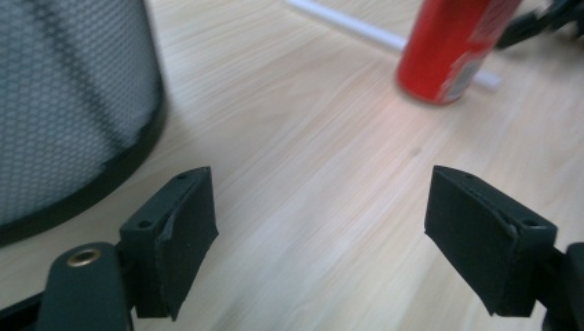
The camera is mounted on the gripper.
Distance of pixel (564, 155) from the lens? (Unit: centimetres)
About 21.6 cm from the camera.
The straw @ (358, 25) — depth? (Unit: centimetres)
Maybe 31.3 cm.
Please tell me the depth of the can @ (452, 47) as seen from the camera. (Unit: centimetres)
20.3 cm.
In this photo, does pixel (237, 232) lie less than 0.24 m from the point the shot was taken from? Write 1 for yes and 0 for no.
1
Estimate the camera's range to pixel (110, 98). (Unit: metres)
Its depth is about 0.158 m.
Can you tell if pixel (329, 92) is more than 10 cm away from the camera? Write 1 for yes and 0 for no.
1
